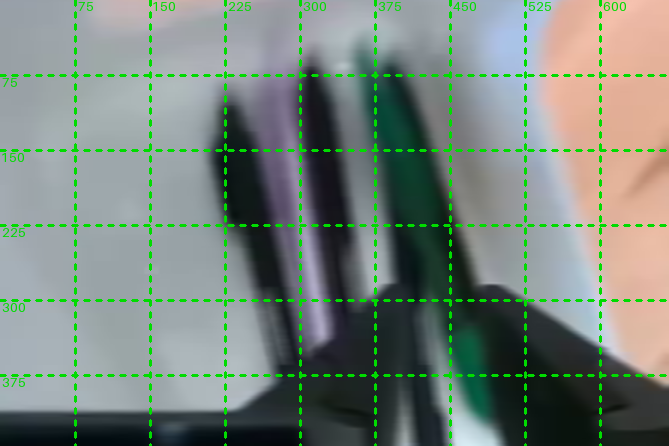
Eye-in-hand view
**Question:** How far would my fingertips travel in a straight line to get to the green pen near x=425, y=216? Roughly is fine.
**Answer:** It's 0.08 meters.

